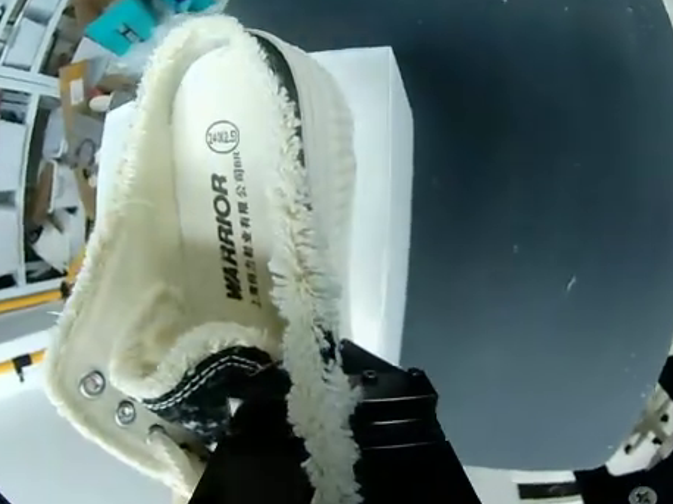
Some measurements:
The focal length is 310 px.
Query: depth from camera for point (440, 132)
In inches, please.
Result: 11.0 in.
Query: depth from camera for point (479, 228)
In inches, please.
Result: 11.0 in.
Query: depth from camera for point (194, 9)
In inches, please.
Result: 44.5 in.
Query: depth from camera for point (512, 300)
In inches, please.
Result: 10.8 in.
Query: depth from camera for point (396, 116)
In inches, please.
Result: 6.7 in.
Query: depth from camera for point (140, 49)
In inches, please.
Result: 44.2 in.
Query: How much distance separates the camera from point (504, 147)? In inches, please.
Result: 10.3 in.
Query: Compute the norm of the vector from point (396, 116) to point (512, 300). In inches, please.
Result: 8.6 in.
